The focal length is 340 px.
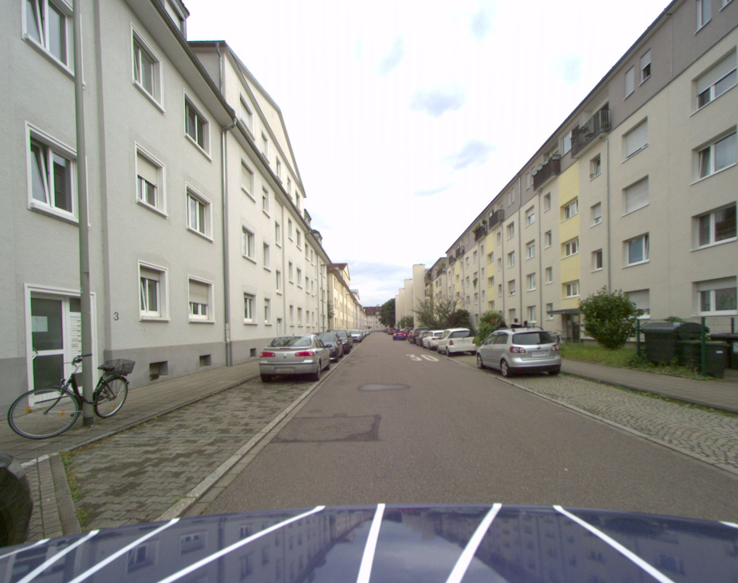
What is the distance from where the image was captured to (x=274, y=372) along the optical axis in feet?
30.2

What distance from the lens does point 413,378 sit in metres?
11.0

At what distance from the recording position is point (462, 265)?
5266cm

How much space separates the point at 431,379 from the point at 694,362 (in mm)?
7005

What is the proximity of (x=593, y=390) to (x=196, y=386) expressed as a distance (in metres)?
11.0

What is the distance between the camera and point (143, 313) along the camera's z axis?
32.0 ft

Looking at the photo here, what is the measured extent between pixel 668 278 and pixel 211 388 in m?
18.9

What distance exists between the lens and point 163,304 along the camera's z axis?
10383mm

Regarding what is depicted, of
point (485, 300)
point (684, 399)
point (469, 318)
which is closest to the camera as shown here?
point (684, 399)

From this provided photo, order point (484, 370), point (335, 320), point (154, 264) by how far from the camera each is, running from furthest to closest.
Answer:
point (335, 320) > point (484, 370) > point (154, 264)

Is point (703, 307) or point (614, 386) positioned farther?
point (703, 307)

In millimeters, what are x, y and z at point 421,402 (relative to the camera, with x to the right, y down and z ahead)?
(1170, 2511, 7435)

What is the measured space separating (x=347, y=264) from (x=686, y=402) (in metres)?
68.1

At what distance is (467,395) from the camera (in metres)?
8.33

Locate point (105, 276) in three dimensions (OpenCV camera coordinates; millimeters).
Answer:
(-6071, -285, 8257)

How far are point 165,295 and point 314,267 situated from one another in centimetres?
2528

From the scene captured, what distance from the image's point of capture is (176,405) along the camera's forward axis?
292 inches

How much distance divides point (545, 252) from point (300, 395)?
2418 cm

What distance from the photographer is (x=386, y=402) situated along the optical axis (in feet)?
24.6

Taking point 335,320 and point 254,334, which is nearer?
point 254,334

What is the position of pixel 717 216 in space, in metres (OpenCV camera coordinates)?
(15.12, -3.21, 14.81)

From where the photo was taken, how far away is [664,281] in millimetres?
15248

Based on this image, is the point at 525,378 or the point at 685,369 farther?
the point at 525,378
